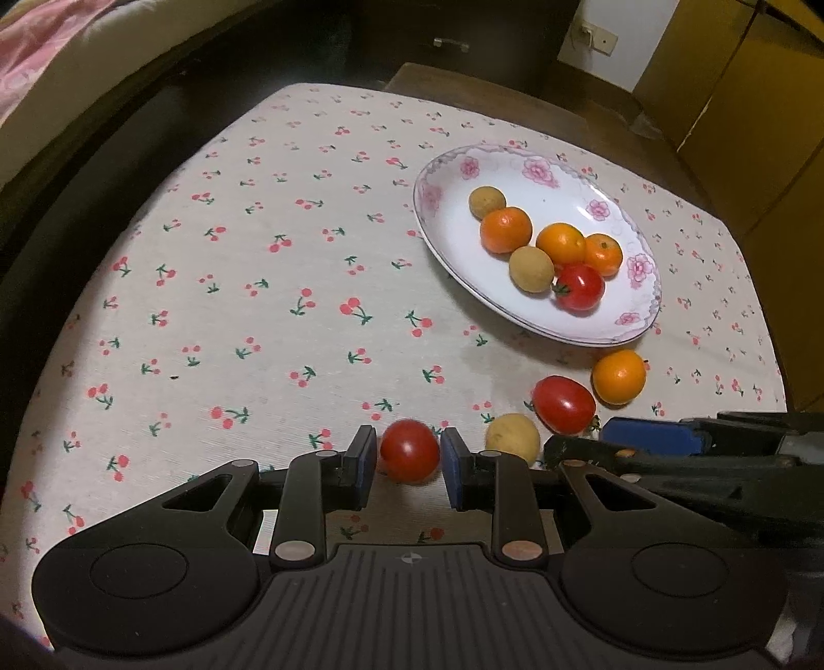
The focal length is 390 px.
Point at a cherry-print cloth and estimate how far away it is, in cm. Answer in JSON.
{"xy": [273, 305], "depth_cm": 20.8}
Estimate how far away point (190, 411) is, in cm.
17.1
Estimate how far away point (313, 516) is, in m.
0.07
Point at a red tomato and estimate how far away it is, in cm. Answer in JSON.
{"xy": [410, 454], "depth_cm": 15.2}
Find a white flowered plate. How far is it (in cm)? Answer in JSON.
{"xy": [545, 187], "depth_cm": 28.8}
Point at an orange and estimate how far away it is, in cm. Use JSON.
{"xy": [504, 229], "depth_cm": 22.8}
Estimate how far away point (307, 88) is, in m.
0.35
